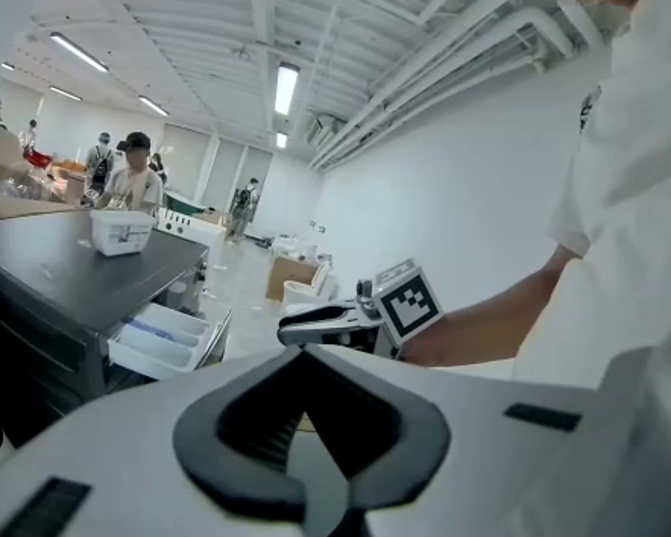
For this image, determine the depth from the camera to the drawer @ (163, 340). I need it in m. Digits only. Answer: 0.34
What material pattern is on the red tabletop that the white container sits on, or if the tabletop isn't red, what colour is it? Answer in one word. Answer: Black
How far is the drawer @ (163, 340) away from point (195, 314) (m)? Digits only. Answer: 0.34
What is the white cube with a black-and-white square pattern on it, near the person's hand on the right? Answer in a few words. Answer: A fiducial marker cube
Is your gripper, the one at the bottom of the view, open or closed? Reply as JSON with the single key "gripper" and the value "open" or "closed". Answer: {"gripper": "closed"}
